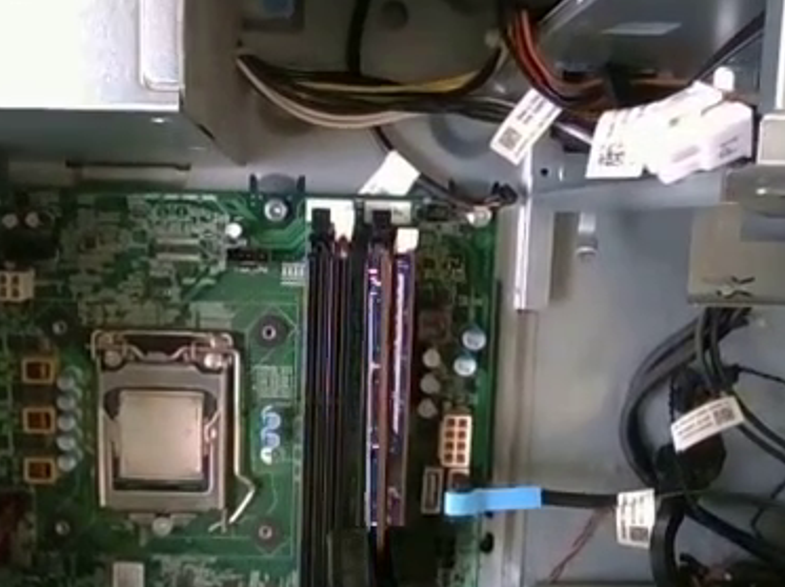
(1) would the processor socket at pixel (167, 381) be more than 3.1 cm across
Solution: Yes
